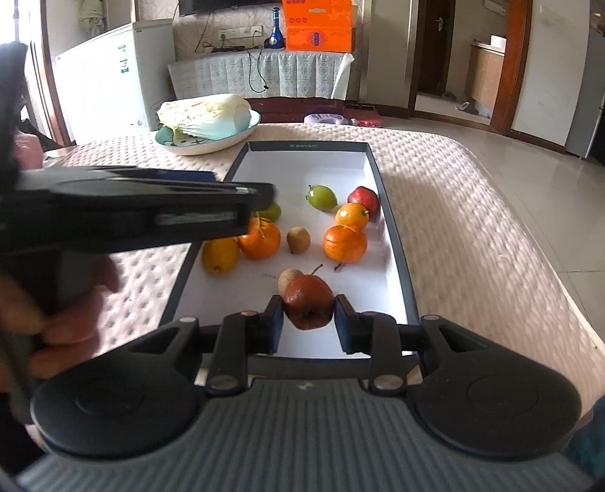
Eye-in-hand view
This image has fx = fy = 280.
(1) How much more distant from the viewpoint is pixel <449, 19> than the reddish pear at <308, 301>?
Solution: 2.064 meters behind.
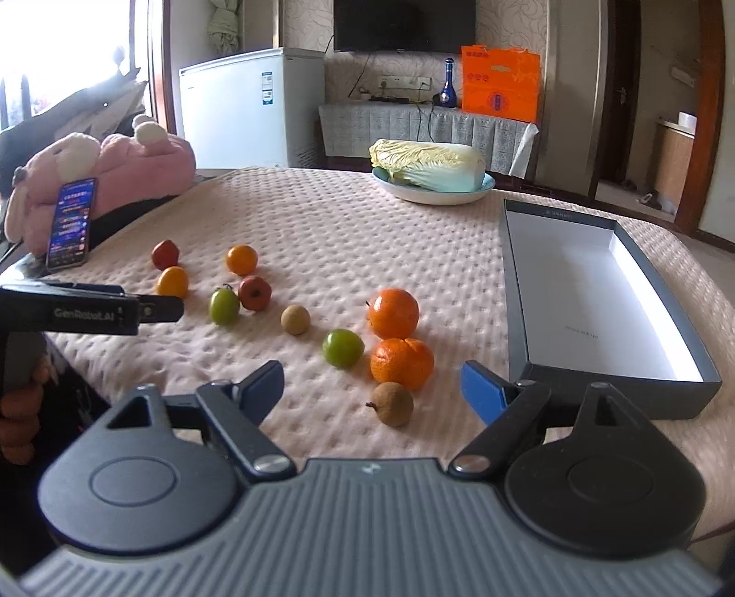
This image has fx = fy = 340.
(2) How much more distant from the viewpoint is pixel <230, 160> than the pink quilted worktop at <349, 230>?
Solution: 1.477 meters behind.
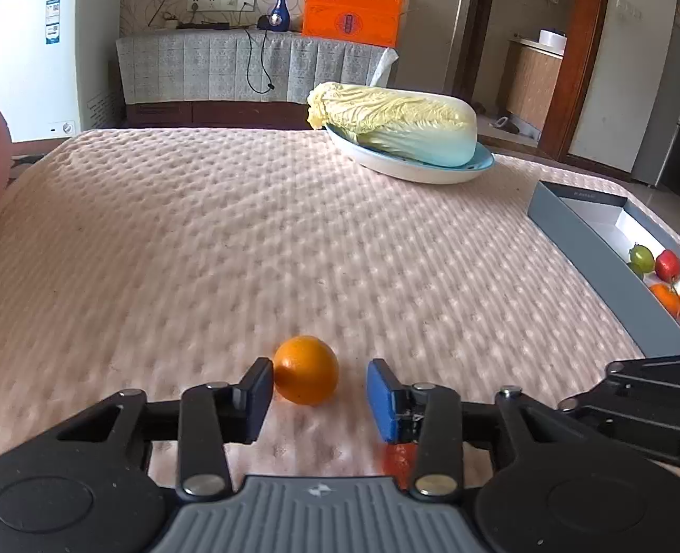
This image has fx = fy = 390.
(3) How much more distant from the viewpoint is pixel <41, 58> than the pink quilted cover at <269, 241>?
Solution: 0.763 meters behind.
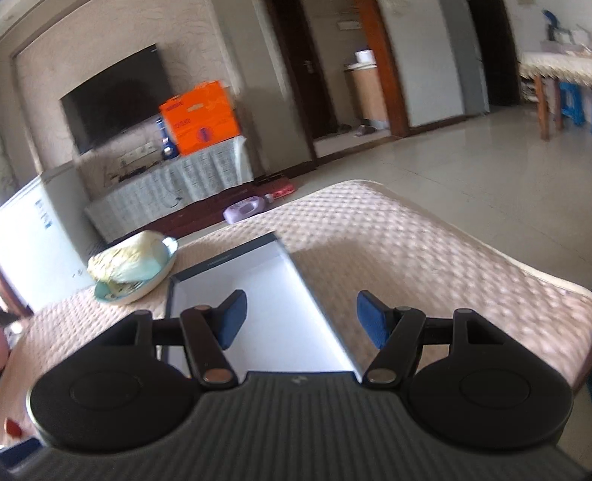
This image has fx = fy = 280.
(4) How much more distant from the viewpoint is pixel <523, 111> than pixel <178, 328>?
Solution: 2.282 meters behind.
